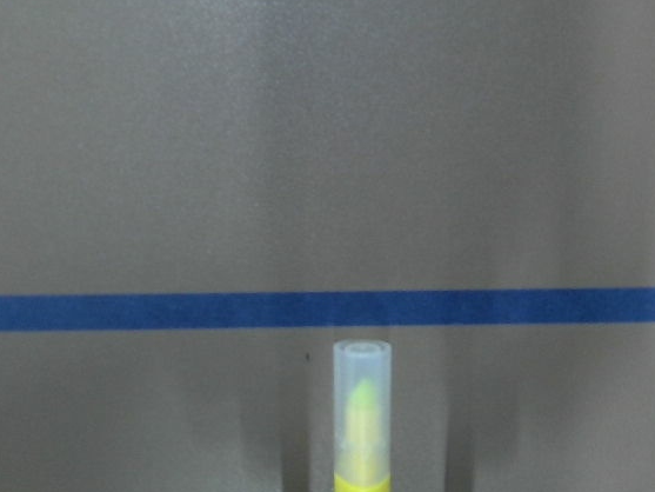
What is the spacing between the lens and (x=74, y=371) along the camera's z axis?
15.2cm

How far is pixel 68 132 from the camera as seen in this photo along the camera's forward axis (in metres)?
0.145

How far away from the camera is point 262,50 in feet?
0.475

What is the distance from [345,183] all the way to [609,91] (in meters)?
0.077

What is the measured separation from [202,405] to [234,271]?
0.040 m

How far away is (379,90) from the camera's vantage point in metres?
0.147

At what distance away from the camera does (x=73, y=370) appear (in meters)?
0.152

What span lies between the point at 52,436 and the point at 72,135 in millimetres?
84

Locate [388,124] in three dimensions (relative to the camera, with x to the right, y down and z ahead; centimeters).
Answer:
(1.7, -3.3, 14.8)

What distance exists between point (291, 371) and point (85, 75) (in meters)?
0.097

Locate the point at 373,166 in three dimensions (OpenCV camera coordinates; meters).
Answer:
(0.013, -0.022, 0.149)

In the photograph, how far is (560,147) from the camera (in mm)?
149

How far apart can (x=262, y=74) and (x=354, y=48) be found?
25mm

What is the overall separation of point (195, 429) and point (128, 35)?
0.109m

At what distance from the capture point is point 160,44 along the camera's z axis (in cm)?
14.4

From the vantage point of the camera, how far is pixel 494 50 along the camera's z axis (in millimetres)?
146

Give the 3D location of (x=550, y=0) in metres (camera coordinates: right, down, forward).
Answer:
(0.060, -0.066, 0.146)

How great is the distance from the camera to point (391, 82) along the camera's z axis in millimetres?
147
